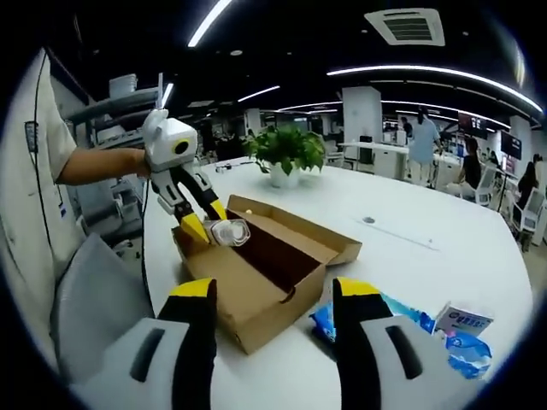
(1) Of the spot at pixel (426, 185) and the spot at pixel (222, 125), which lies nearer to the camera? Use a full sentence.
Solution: Out of the spot at pixel (426, 185) and the spot at pixel (222, 125), closest to the camera is the spot at pixel (426, 185).
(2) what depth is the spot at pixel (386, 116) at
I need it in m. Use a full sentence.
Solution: The camera depth at the spot at pixel (386, 116) is 4.937 m.
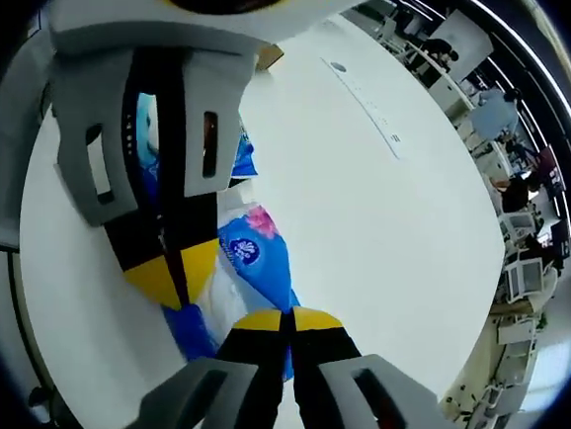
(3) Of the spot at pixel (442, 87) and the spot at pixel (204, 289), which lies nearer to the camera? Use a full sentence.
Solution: Out of the spot at pixel (442, 87) and the spot at pixel (204, 289), closest to the camera is the spot at pixel (204, 289).
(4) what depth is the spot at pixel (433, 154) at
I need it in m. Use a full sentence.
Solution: The camera depth at the spot at pixel (433, 154) is 0.375 m.
